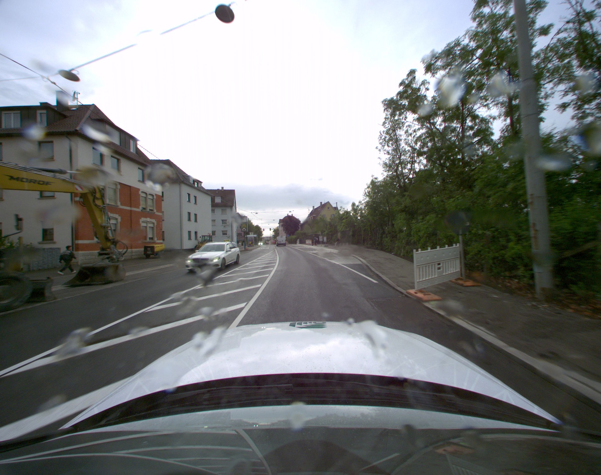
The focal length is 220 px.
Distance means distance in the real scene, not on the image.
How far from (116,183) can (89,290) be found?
17331 millimetres

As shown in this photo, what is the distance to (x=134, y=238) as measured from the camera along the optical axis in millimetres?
22207

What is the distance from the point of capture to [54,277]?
6712 millimetres

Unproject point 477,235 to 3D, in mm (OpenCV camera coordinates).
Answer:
(5299, -10, 6878)

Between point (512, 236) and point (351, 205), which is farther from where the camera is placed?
point (351, 205)

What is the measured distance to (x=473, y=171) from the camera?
314 inches

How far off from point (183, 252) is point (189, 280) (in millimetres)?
27265

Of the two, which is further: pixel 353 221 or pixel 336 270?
pixel 353 221

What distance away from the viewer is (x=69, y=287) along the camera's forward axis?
854 cm

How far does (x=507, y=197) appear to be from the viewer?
612 centimetres

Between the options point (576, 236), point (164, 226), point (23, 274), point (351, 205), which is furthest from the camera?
point (164, 226)

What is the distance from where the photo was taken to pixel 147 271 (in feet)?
42.0

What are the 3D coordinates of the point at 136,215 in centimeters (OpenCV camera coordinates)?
(-1695, -203, 2268)

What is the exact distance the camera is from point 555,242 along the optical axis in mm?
4589

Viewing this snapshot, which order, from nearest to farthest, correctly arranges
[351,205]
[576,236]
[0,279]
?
[576,236] → [0,279] → [351,205]

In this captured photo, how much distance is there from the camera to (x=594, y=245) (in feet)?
12.7

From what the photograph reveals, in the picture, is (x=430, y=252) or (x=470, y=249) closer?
(x=430, y=252)

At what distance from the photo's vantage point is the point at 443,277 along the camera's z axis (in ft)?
20.2

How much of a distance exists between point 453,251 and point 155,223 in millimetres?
28566

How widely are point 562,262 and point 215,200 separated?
56924 mm

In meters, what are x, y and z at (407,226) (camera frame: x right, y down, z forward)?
(6.17, -0.59, 13.53)

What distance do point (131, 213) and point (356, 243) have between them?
26.6m

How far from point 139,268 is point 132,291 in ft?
30.0
